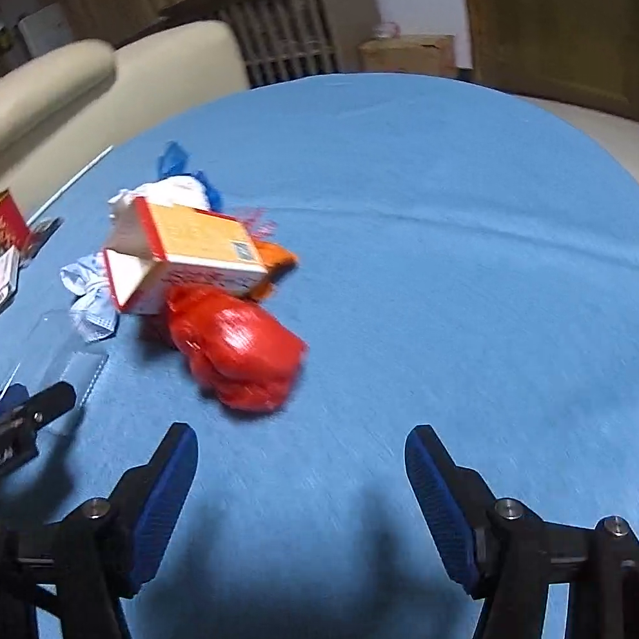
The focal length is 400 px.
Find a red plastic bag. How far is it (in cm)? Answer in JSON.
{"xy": [242, 354], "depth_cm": 18.6}
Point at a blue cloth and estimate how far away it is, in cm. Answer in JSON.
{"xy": [489, 284], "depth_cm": 22.6}
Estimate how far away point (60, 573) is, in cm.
5.3
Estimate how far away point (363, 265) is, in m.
0.265
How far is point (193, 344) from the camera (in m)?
0.195
